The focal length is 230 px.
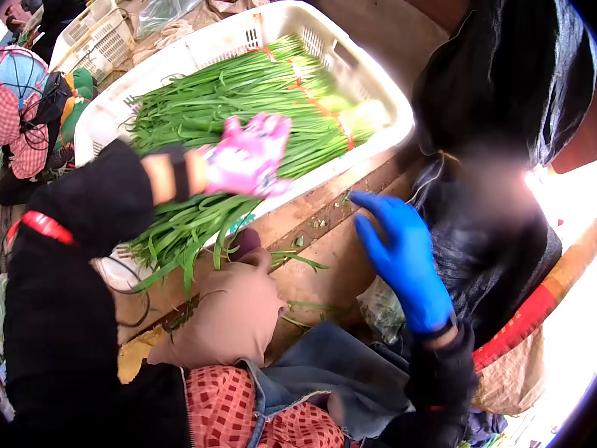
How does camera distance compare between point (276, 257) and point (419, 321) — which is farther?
point (276, 257)

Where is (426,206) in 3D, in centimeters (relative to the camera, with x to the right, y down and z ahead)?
(34.4, -4.1, 54.3)

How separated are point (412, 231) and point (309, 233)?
485 mm

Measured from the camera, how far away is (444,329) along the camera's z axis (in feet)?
0.66

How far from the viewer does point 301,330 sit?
65.5 centimetres

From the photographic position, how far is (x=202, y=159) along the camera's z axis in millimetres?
201

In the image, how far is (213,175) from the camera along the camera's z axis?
0.683 feet

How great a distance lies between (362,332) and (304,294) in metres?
0.23

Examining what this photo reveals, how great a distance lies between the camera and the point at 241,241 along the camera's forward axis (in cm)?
61.6

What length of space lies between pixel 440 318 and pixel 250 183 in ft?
0.86

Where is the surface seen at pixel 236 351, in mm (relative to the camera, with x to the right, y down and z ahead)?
(-79, 168, 259)

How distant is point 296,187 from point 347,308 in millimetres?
496

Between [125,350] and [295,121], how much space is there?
100.0cm

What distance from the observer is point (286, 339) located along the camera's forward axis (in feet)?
2.15

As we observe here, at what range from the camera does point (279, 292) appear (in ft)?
2.21

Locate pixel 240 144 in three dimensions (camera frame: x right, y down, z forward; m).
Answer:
(-0.064, -0.088, 0.237)

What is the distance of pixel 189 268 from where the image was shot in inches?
11.54

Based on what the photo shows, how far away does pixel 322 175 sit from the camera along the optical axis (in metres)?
0.33

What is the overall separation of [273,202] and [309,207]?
1.217ft
